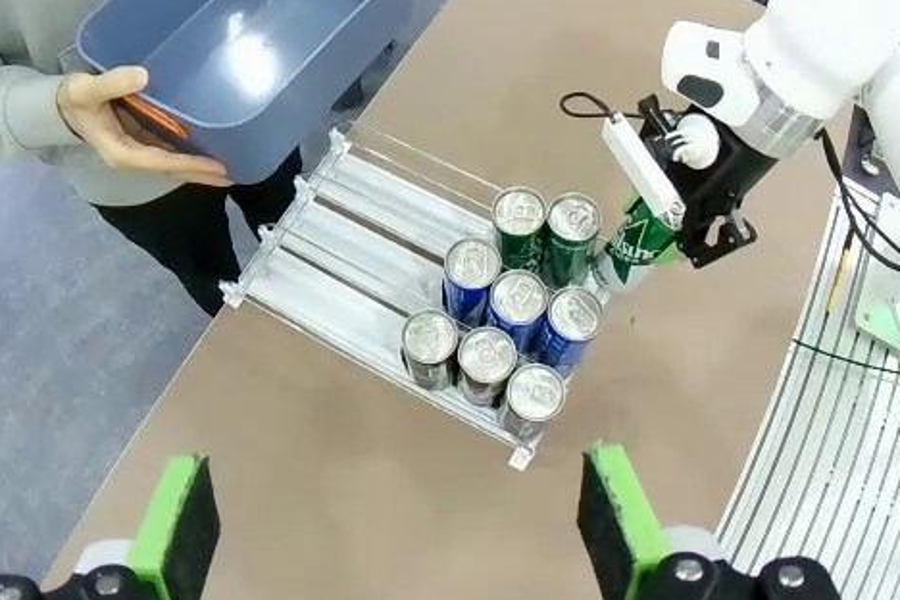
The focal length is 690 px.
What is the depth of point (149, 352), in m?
1.693
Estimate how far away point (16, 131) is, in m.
0.530
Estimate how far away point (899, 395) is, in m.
0.796
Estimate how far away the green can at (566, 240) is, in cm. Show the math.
Actual size ~ 4.5 cm
Opposite edges: (546, 238), (594, 243)
Size in the image = sqrt((594 - 546)**2 + (243 - 238)**2) = 48 px
Depth = focal length * actual size / size in the image = 690 * 4.5 / 48 = 64.7 cm
